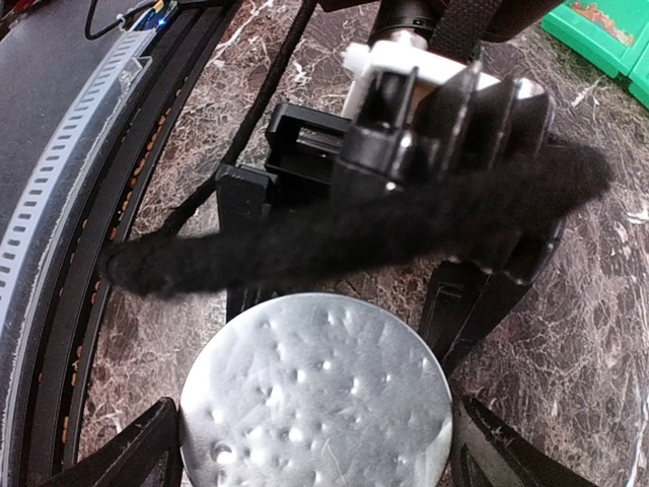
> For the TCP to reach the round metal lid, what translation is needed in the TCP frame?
0.0 cm to the right, 1.0 cm up, 0.4 cm forward.
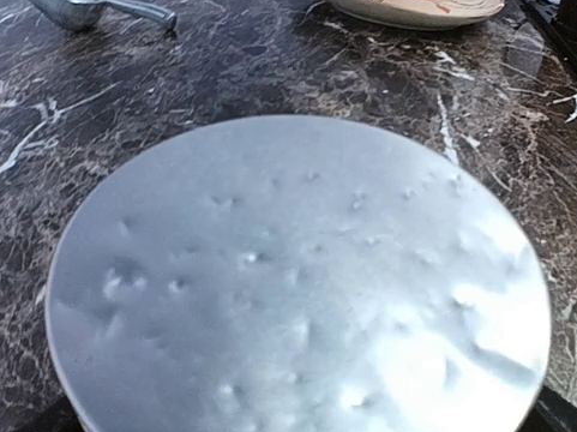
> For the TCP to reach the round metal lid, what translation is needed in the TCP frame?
0.2 cm to the left, 4.7 cm up, 1.5 cm back.
